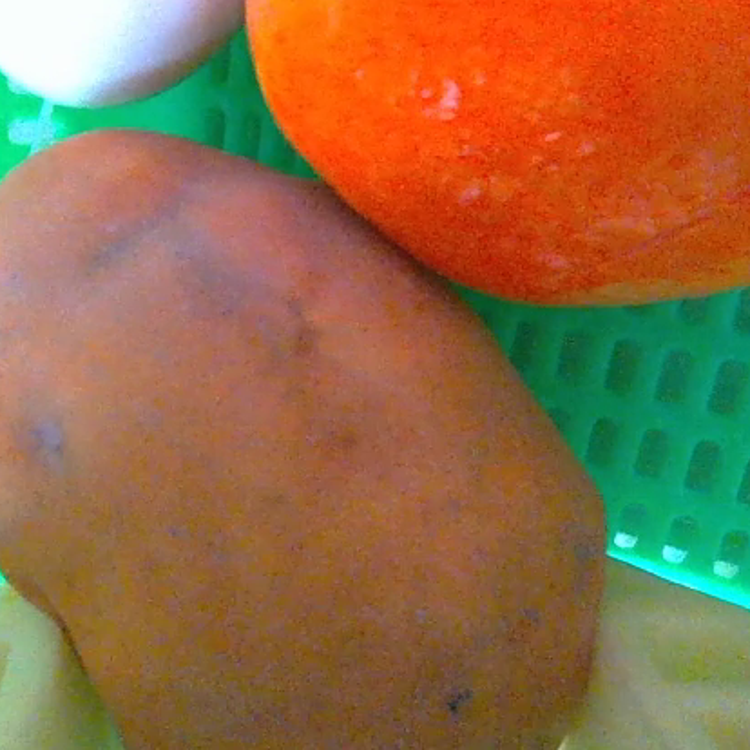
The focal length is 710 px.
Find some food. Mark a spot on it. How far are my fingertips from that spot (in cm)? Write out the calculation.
Where the fingertips would meet: pixel (331, 592), depth ~ 9.3 cm
Food: pixel (234, 441), depth ~ 6.2 cm
Forward = object depth - fingertip depth = 6.2 - 9.3 = -3.1 cm
Right of the fingertips ~ -0.9 cm
Down from the fingertips ~ -2.5 cm
Straight-line distance = sqrt(forward**2 + right**2 + down**2) = sqrt((-3.1)**2 + (-0.9)**2 + (-2.5)**2) = 4.1 cm
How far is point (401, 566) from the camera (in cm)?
6.1
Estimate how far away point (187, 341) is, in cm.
6.4
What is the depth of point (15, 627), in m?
0.07
